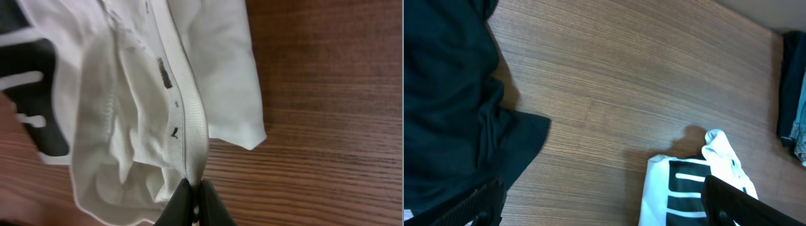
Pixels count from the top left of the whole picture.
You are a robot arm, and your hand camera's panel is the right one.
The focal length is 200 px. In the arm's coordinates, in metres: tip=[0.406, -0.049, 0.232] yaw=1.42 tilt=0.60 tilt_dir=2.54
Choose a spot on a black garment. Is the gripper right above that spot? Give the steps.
Black garment: pixel (447, 107)
Spot straight below the gripper: (561, 145)
Error right in the image ≈ -0.139 m
Error up in the image ≈ 0.050 m
Image right, in the arm's axes = (cos(yaw), sin(yaw)) = (cos(1.42), sin(1.42)) = (0.150, 0.989)
Image up, in the arm's axes = (-sin(yaw), cos(yaw)) = (-0.989, 0.150)
Move = error right × image right + error up × image up = -0.139 × (0.150, 0.989) + 0.050 × (-0.989, 0.150) = (-0.070, -0.130) m
New position = tip + move = (0.406, -0.049) + (-0.070, -0.130) = (0.336, -0.179) m
Distance to move = √((-0.070)² + (-0.130)²) = 0.148 m
Lined up (within 0.02 m)? 0.148 ≥ 0.02, so no
